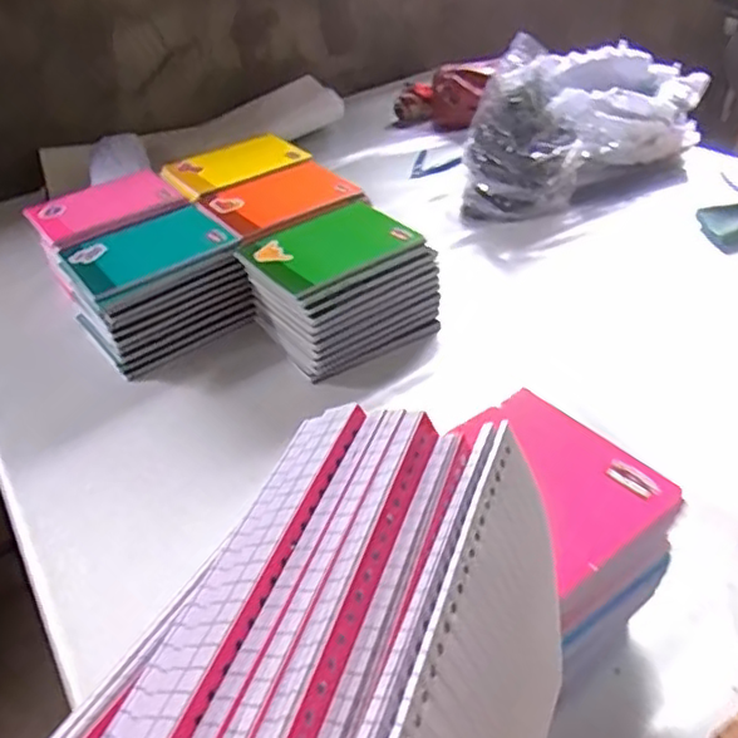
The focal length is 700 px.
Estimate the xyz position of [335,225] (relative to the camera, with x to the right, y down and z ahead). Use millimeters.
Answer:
(-45, -194, 941)

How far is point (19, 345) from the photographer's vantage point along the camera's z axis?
3.055 ft

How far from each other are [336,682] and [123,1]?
1520 millimetres

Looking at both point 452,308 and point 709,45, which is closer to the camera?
point 452,308

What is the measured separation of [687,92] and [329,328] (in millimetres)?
868

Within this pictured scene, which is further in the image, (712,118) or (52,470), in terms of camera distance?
(712,118)

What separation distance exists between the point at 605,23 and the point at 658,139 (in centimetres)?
92.4

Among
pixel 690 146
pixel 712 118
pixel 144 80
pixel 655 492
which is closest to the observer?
pixel 655 492

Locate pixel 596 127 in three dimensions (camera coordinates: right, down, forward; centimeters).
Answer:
(36.0, -38.2, 109.9)

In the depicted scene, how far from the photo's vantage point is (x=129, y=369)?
0.90 metres

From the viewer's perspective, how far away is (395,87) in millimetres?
1587

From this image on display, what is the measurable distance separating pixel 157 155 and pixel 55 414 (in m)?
0.71

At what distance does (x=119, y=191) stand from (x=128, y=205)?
38 millimetres

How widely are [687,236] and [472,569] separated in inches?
38.39

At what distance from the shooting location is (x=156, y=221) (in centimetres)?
96.7

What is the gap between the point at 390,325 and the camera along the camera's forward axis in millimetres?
884

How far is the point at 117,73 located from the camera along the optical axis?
145.5 cm

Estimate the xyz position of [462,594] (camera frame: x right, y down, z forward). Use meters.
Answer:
(0.026, 0.062, 0.192)

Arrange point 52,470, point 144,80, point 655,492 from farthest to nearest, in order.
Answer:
1. point 144,80
2. point 52,470
3. point 655,492

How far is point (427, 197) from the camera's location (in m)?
1.18

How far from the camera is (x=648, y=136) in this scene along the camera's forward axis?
1.18m

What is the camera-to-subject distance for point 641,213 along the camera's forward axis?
1087 millimetres

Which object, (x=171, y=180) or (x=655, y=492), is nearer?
(x=655, y=492)
